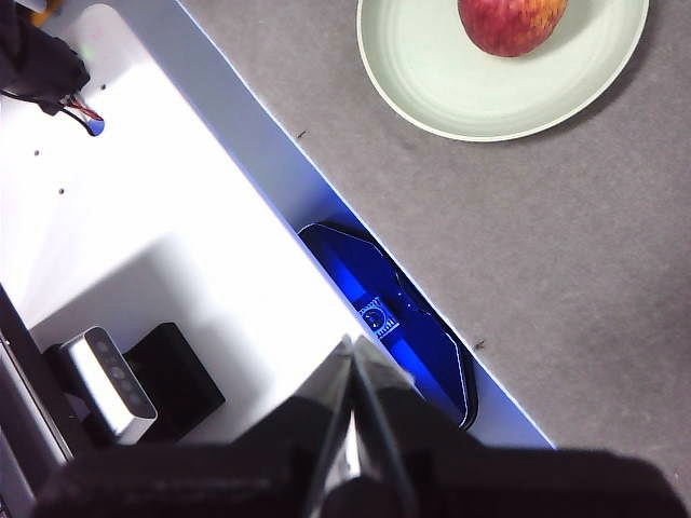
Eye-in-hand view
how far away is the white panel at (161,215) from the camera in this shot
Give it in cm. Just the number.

41.9

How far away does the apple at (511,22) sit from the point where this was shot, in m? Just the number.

0.312

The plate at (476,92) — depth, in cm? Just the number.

37.0

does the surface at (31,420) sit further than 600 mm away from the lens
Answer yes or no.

no

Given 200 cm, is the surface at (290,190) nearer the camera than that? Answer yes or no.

yes

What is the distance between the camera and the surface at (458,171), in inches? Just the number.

14.5

